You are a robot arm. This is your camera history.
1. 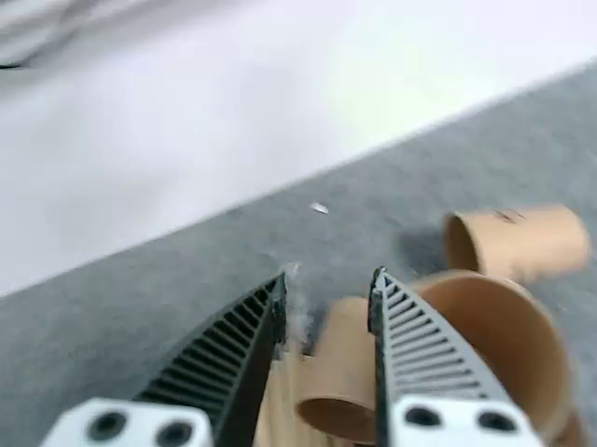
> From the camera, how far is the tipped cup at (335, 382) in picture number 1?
27.6 cm.
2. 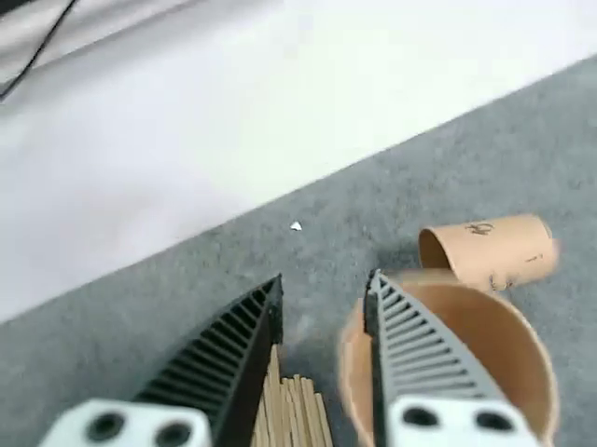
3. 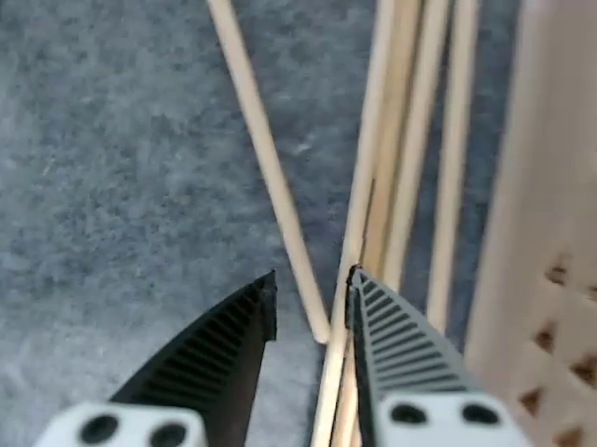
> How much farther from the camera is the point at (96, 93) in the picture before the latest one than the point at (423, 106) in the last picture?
18.9 cm.
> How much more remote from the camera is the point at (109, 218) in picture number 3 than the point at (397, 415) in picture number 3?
6.1 cm.
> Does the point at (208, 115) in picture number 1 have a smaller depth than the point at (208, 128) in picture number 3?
No.
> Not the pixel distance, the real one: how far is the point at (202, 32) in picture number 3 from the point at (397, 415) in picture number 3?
11.7 cm.
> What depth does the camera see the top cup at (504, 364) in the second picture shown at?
18.1 cm.
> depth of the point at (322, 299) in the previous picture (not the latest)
39.0 cm.
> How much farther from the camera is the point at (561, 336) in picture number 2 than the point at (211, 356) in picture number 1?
22.8 cm.
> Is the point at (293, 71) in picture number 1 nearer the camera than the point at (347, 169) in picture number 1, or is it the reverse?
The point at (293, 71) in picture number 1.
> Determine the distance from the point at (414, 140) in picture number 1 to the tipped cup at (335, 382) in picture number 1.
29.0 cm.
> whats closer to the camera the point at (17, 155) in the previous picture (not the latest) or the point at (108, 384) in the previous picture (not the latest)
The point at (17, 155) in the previous picture (not the latest).
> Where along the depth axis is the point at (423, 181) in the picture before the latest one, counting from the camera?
43.3 cm.
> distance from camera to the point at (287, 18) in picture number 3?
12.8 cm.
